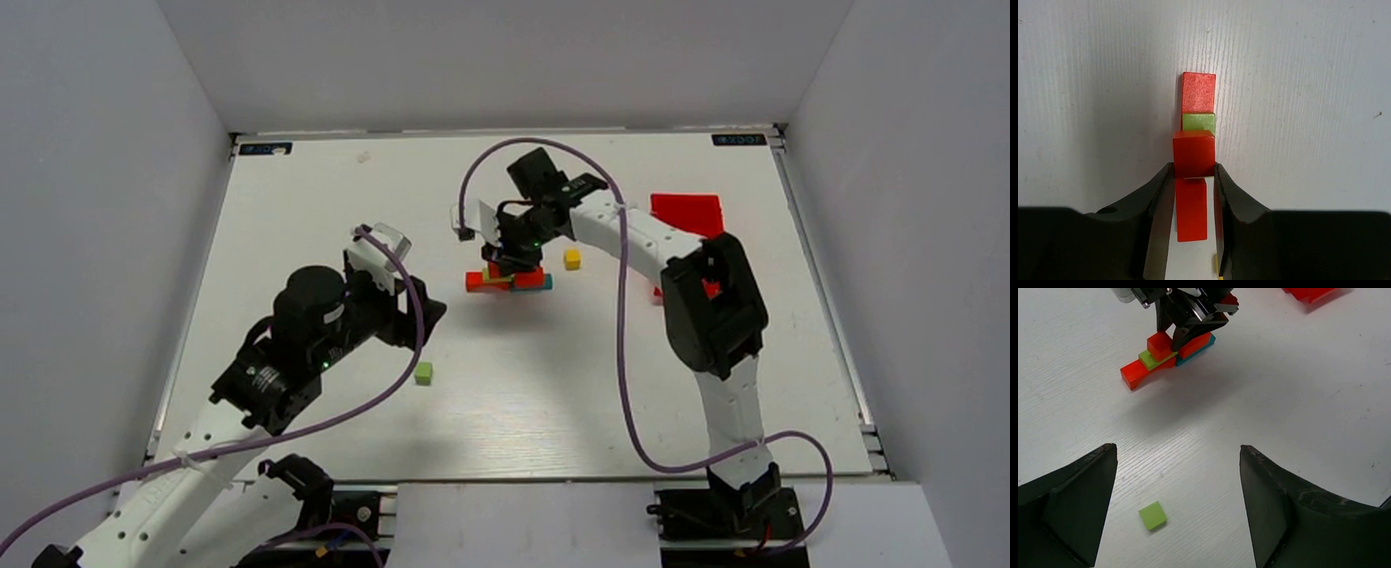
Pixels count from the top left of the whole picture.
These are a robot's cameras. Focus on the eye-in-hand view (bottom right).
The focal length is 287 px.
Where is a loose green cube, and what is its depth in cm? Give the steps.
Position in the image: (1152, 515)
Edges: (1148, 505), (1158, 526)
Span in the image = sqrt((1158 - 1148)^2 + (526 - 505)^2) = 23 px
Physical span: about 2.7 cm
Depth = focal length * physical span / span in the image = 287 * 2.7 / 23 = 33.7 cm
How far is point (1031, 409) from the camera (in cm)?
37.7
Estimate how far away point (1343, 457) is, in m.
0.406
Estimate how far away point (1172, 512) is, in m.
0.353
